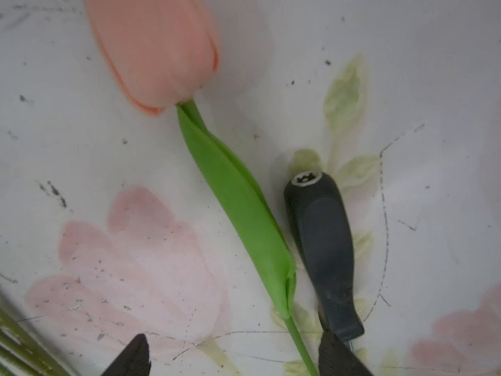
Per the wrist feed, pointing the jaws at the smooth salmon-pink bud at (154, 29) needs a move up.
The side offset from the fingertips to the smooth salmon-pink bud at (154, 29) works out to 21 mm to the left.
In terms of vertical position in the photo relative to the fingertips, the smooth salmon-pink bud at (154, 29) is further up.
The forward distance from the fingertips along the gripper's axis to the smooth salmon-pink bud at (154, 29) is 14 mm.
